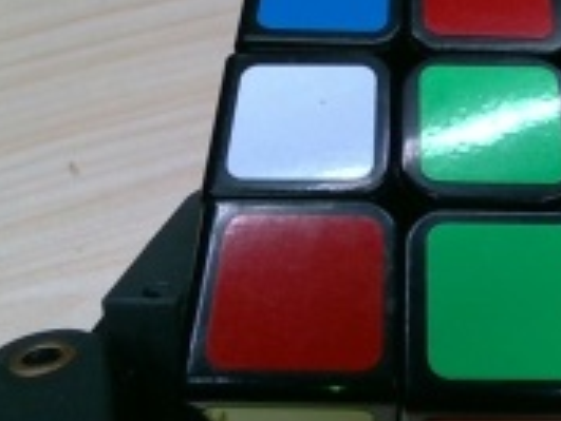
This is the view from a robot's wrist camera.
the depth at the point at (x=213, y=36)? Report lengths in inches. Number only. 9
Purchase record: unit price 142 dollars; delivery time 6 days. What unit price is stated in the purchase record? The stated unit price is 142 dollars.
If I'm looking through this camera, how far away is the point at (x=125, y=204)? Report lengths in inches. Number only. 8
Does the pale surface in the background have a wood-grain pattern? Yes, the pale surface has a wood-grain pattern.
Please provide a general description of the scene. The image is a close-up of part of a puzzle cube with a black frame and glossy coloured squares, resting on or above a pale, wood-grained surface. A dark gripper part with a round, metallic-rimmed hole is visible at the lower left, beside the cube.
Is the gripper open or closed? This cannot be determined with certainty, as only one part of the gripper is visible.
